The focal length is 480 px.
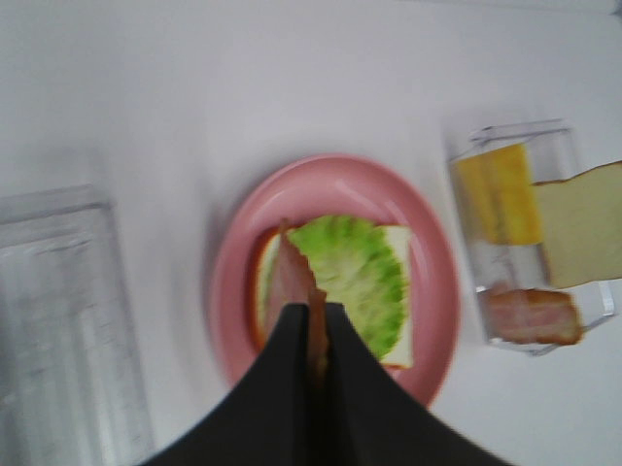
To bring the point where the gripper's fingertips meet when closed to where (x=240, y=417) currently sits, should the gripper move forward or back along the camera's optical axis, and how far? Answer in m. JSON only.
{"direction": "back", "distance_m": 0.050}

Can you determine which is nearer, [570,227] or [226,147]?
[226,147]

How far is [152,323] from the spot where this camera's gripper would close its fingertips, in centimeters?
20.8

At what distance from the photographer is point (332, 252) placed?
0.340 metres

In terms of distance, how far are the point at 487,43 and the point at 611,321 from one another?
34.2 cm

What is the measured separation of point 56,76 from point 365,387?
0.298m

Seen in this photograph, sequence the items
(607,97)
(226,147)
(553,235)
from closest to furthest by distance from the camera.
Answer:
(226,147) → (553,235) → (607,97)

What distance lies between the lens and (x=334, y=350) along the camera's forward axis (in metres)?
0.092

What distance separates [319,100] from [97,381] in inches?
10.14

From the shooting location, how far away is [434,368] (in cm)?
37.4

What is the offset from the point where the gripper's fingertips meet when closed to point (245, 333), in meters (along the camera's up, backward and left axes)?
(-0.050, -0.200, 0.042)

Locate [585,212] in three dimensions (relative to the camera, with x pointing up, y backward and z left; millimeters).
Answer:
(0, -453, -259)

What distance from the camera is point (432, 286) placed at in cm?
39.7

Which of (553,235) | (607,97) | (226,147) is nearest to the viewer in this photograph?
(226,147)

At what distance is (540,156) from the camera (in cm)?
52.3

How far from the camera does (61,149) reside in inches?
11.56

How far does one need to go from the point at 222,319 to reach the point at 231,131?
13.6 centimetres

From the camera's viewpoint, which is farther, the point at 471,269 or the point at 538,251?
the point at 538,251

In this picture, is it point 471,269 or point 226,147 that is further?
point 471,269

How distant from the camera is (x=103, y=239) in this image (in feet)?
0.968

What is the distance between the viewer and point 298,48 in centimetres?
39.4

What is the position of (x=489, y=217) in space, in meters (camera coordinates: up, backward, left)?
(-0.005, -0.417, -0.156)

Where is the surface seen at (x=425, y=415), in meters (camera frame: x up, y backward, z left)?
(-0.030, -0.072, -0.017)

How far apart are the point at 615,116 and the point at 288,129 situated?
0.485 metres

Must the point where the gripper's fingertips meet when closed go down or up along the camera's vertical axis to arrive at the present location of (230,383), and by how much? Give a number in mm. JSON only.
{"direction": "down", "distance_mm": 76}

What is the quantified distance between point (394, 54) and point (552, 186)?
204 millimetres

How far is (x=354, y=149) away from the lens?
0.405 m
